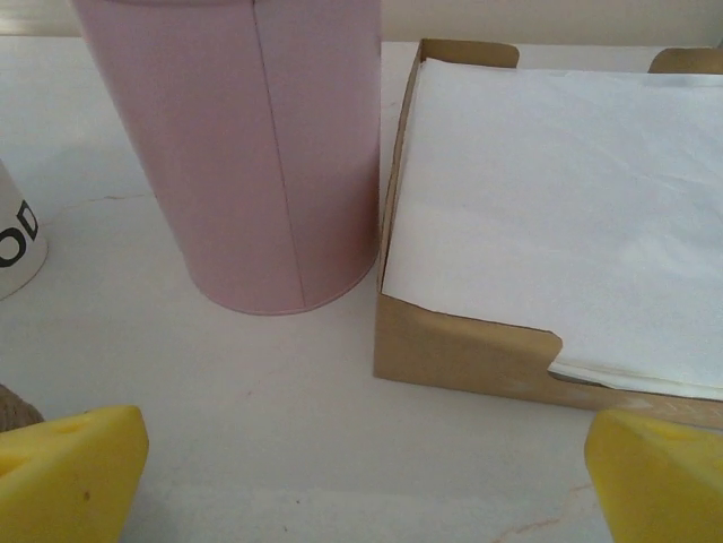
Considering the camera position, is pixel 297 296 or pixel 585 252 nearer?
pixel 585 252

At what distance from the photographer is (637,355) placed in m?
0.153

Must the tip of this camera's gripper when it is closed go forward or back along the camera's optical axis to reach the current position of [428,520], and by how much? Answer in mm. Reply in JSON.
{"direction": "forward", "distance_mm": 59}

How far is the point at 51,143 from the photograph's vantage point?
0.306 metres

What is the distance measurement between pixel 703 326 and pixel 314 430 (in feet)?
0.481

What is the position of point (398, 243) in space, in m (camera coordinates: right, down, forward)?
(0.016, -0.011, 0.178)

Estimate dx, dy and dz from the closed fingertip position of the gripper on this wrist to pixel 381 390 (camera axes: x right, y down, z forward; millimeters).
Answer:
(8, 16, 91)

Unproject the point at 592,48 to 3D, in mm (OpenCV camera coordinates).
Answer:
(211, -202, 397)

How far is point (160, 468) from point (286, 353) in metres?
0.065

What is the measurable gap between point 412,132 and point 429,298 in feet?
0.343

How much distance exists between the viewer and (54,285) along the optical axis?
0.223 metres

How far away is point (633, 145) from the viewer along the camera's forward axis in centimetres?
21.9

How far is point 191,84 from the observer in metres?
0.125

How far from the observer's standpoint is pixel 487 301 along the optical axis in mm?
162

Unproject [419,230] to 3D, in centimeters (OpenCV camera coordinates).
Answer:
(2.5, -1.7, 18.2)

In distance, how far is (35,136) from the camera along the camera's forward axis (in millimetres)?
313

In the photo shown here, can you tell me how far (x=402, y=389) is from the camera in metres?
0.185

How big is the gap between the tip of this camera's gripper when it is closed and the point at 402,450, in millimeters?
83

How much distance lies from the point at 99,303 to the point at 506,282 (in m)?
0.189

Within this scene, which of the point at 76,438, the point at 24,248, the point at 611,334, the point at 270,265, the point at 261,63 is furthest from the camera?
the point at 24,248

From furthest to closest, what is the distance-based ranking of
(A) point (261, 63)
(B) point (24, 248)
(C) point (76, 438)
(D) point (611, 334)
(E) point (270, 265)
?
(B) point (24, 248), (E) point (270, 265), (D) point (611, 334), (A) point (261, 63), (C) point (76, 438)

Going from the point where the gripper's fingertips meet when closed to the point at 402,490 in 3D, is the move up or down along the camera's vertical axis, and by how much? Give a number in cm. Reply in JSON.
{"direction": "down", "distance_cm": 4.5}

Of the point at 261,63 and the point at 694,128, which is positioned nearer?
the point at 261,63

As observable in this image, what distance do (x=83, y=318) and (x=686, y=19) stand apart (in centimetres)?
52.7

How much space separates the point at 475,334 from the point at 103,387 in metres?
0.154

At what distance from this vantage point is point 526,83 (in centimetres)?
25.9

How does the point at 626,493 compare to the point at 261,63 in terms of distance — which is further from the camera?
the point at 261,63
